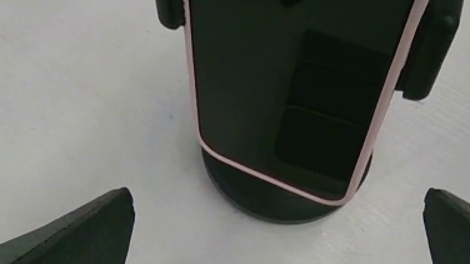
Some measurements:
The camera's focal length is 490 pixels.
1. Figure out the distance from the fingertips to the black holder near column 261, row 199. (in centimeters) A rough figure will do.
Close to 15 cm.
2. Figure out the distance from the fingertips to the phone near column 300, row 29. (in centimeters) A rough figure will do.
Close to 5 cm.
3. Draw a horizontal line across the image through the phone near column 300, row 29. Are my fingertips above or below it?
The fingertips appear below the phone near column 300, row 29 in the image.
